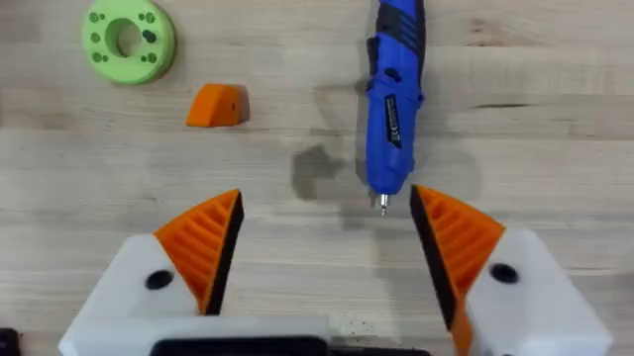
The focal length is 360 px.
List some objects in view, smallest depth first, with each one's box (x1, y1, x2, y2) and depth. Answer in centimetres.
1. orange plastic piece: [186, 84, 243, 128], 31.1 cm
2. blue electric screwdriver: [367, 0, 426, 215], 33.0 cm
3. black plastic part: [367, 37, 379, 76], 34.1 cm
4. green plastic ring: [82, 0, 175, 84], 35.6 cm

